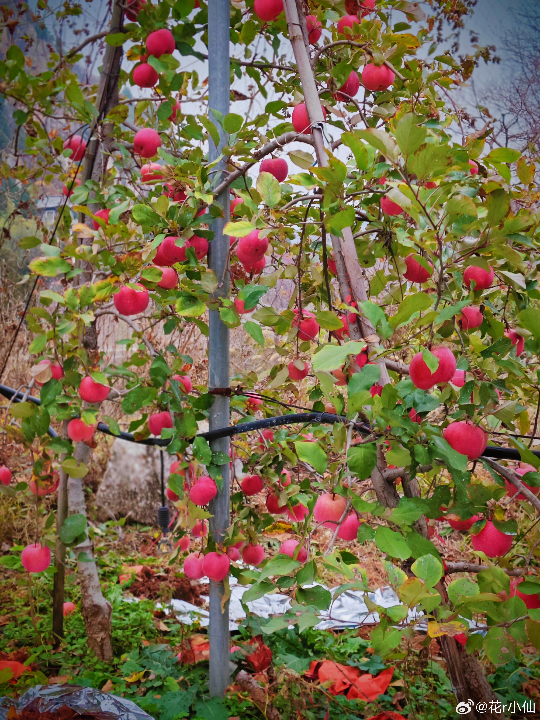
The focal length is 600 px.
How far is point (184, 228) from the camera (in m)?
1.355
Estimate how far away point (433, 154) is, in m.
0.897
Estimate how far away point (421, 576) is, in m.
0.989
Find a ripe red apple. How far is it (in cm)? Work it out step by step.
Location: (427, 374)
Endpoints: (411, 379), (454, 358)
Apparent span = sqrt((454 - 411)^2 + (379 - 358)^2) = 48 px
Physical span: about 8.3 cm
Depth = focal length * physical span / apparent span = 600 * 8.3 / 48 = 103.8 cm
